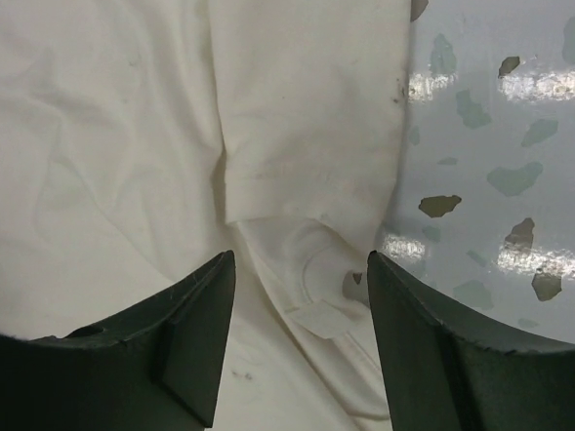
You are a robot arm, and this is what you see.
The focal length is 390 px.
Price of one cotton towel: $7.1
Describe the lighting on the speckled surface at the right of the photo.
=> Bright glare spots reflect off the shiny surface, while the rest of the scene is fairly dim.
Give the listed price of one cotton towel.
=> The listed price of one cotton towel is $7.1.
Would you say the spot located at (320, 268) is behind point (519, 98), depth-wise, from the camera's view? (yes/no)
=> yes
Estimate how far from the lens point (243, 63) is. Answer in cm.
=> 20.6 centimetres.
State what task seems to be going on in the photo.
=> The gripper seems to be handling a piece of cloth, perhaps to fold or straighten it.
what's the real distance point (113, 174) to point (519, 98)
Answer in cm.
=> About 24.2 centimetres, straight-line.
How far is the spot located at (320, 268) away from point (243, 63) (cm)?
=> Approximately 11.7 centimetres.
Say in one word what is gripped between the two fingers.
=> Nothing
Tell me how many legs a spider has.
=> A spider has eight legs.
